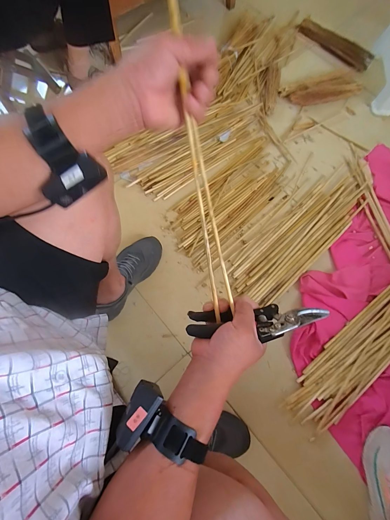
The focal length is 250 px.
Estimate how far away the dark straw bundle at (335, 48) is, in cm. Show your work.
Edge pixels: (301, 21), (369, 65)
True span ≈ 33.2 cm
Span in the image = √((369 - 301)² + (65 - 21)²) = 81 px
Distance from the camera = focal length × true span / span in the image = 250 × 33.2 / 81 = 102.5 cm
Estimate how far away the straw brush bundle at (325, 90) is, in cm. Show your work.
Edge pixels: (280, 96), (356, 81)
True span ≈ 30.3 cm
Span in the image = √((356 - 280)² + (96 - 81)²) = 77 px
Distance from the camera = focal length × true span / span in the image = 250 × 30.3 / 77 = 98.4 cm
